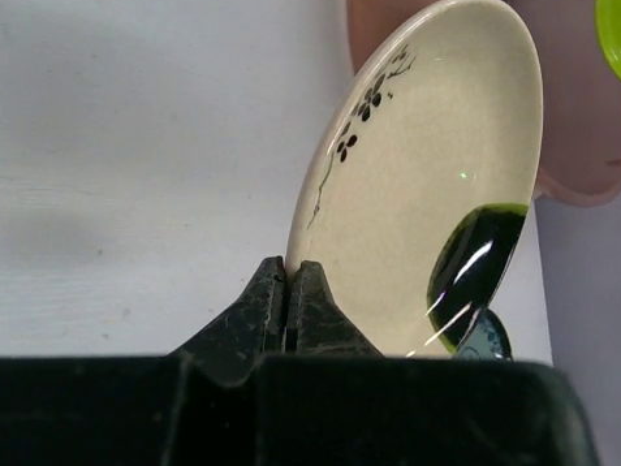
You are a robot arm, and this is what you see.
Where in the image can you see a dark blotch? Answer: (x=466, y=267)
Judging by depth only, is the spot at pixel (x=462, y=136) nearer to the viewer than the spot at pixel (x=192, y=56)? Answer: Yep.
